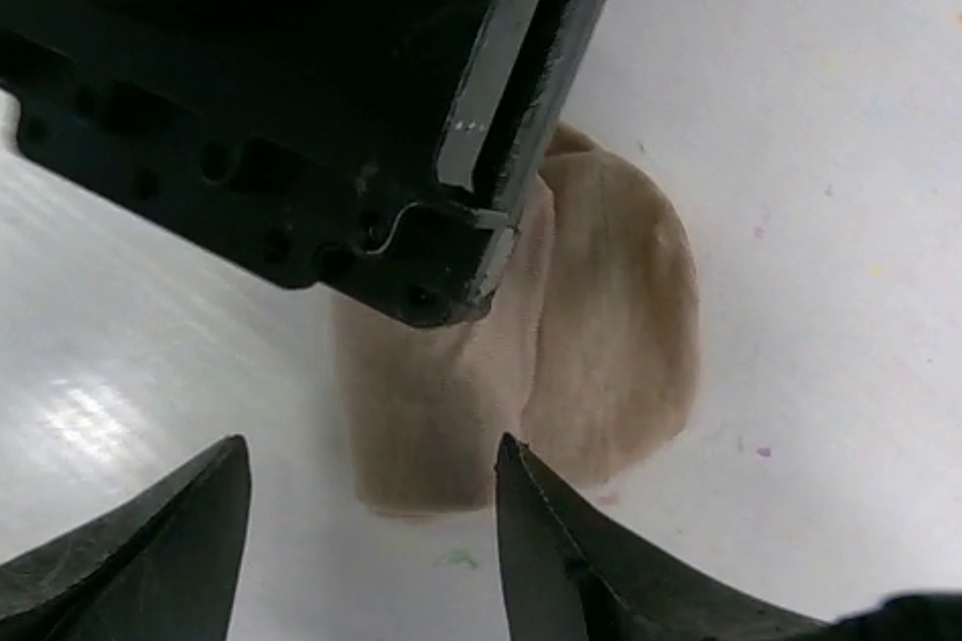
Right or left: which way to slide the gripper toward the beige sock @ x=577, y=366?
Right.
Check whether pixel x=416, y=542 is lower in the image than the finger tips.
Yes.
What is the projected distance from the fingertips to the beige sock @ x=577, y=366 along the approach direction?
Approximately 3.6 centimeters.
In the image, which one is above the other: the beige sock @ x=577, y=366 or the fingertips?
The beige sock @ x=577, y=366.
